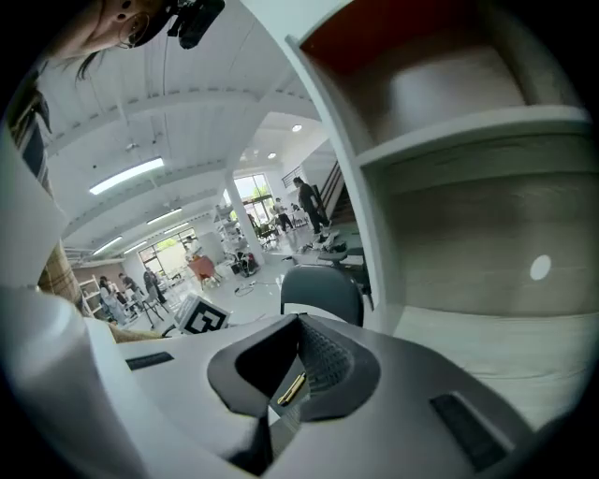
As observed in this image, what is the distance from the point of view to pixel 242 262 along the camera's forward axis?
10.662 ft

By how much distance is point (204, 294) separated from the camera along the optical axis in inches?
112.99

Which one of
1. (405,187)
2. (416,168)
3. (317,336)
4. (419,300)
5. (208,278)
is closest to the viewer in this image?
(317,336)

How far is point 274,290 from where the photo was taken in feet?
7.063

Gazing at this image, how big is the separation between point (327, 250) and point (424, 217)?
1.888 metres

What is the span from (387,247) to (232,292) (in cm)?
297.0

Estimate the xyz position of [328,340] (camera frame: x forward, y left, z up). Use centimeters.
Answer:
(6.9, -1.6, -5.4)

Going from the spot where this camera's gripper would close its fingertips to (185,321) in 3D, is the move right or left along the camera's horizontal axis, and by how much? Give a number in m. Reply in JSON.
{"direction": "left", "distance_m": 0.166}

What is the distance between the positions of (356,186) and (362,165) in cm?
2.7

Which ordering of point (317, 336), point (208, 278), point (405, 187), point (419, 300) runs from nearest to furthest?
point (317, 336) → point (405, 187) → point (419, 300) → point (208, 278)

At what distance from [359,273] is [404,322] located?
2.555 feet

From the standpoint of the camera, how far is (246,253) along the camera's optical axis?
3418mm

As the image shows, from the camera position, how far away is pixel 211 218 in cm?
430.4

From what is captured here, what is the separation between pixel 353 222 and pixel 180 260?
5626 mm

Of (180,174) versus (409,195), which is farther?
(180,174)

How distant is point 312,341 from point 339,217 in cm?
396.8

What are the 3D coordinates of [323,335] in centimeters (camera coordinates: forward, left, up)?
(7.4, -1.4, -5.4)

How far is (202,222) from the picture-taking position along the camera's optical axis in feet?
13.706

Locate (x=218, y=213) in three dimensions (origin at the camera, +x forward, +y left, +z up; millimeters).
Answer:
(3367, 2138, 785)

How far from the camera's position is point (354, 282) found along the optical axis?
0.442 metres

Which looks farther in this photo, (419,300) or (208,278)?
(208,278)

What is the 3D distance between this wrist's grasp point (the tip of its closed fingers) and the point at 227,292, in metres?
3.072

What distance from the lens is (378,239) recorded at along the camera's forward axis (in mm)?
171

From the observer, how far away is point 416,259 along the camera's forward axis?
9.58 inches

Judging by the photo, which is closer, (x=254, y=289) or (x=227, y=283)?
(x=254, y=289)

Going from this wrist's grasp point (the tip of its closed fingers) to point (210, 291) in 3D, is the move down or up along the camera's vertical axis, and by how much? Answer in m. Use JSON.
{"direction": "down", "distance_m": 1.079}

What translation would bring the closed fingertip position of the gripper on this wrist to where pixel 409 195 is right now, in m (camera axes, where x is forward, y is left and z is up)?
(0.102, -0.203, 0.138)
